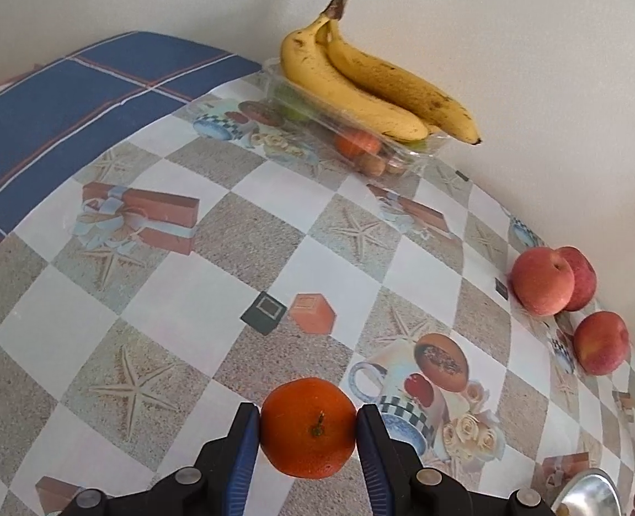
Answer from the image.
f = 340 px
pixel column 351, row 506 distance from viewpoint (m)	0.15
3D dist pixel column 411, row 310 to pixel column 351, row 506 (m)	0.15
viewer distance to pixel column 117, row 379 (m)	0.15
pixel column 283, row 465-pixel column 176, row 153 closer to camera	pixel column 283, row 465
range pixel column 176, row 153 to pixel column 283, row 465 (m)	0.25
